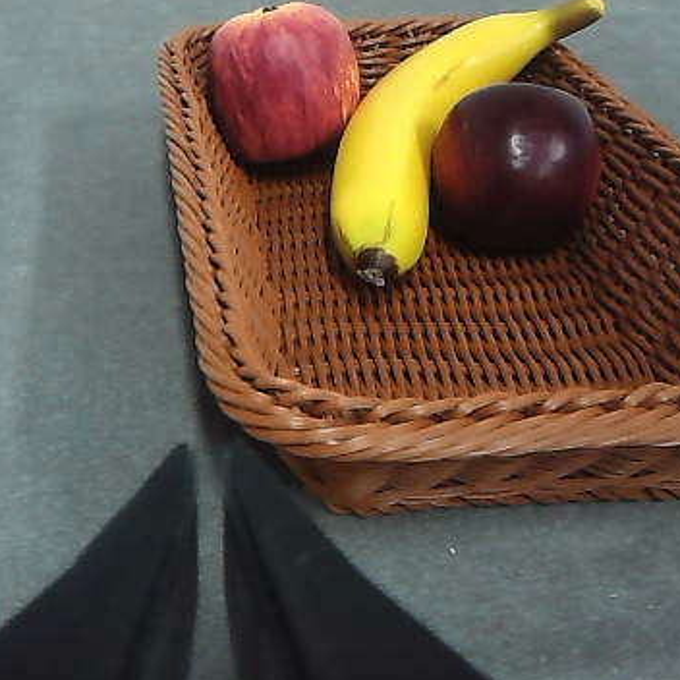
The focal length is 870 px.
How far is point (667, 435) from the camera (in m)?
0.214
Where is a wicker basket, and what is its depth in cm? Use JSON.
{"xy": [485, 373], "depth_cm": 30.4}
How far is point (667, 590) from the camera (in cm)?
24.3
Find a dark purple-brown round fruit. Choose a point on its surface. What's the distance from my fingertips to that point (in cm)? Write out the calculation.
Where the fingertips would meet: at (218, 468), depth: about 12.3 cm
Dark purple-brown round fruit: at (518, 165), depth: about 33.3 cm
Ahead = object depth - fingertip depth = 33.3 - 12.3 = 21.0 cm
Right of the fingertips: about 11.5 cm
Down from the fingertips: about -6.5 cm
Straight-line distance = sqrt(ahead^2 + right^2 + down^2) = sqrt(21.0^2 + 11.5^2 + (-6.5)^2) = 24.8 cm
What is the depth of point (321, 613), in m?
0.079
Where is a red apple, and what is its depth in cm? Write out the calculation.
Pixel: (286, 80)
Edges: (267, 7), (299, 157)
Span in the image = sqrt((299 - 267)^2 + (157 - 7)^2) = 153 px
True span: about 6.8 cm
Depth = focal length * true span / span in the image = 870 * 6.8 / 153 = 38.7 cm
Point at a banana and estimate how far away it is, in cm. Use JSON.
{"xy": [408, 132], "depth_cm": 36.9}
